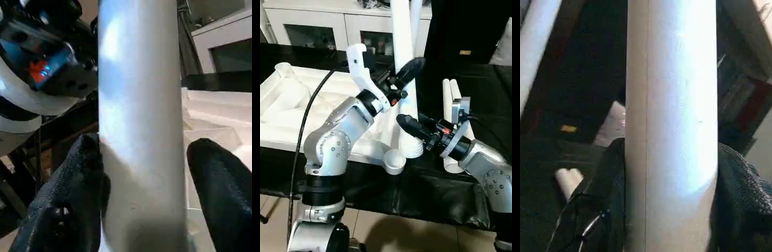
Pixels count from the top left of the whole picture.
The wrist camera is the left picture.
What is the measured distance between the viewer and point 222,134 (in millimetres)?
419

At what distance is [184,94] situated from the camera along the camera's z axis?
28.18 inches

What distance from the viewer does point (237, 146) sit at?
397 millimetres

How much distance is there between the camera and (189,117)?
57.6cm
